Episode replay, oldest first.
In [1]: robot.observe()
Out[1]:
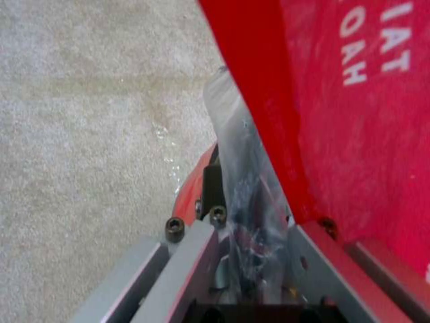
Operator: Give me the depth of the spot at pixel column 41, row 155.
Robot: That's 14.9 inches.
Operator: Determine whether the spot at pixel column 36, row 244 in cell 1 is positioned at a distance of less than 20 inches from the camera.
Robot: Yes
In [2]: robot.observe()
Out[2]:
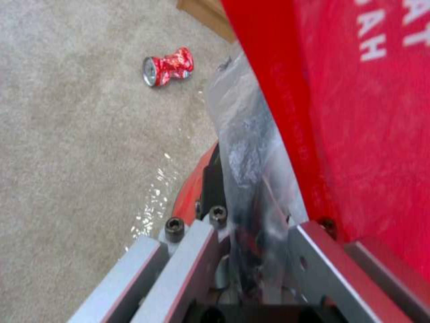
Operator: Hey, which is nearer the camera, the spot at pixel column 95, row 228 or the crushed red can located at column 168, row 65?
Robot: The spot at pixel column 95, row 228 is the nearer one.
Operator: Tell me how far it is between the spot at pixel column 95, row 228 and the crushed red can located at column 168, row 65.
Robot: 13.0 inches or so.
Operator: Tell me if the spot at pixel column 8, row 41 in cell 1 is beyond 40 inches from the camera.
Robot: No
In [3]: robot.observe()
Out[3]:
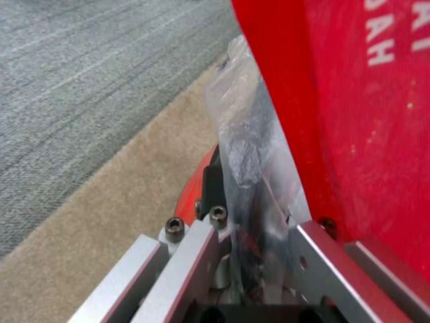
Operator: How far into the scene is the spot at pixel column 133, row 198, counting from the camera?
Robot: Roughly 15.4 inches from the viewpoint.
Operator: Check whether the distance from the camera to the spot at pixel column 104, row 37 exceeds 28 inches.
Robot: No
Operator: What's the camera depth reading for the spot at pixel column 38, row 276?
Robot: 11.9 inches, roughly.
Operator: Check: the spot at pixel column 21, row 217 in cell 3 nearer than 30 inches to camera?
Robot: Yes
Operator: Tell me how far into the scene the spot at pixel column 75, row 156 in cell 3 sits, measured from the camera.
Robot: About 15.6 inches from the camera.
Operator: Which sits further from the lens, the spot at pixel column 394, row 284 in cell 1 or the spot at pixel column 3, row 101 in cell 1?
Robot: The spot at pixel column 3, row 101 in cell 1, by depth.
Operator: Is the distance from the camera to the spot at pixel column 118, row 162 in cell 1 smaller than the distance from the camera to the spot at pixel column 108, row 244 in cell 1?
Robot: No
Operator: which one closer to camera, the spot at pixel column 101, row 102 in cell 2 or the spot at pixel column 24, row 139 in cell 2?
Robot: The spot at pixel column 24, row 139 in cell 2, by the look of it.
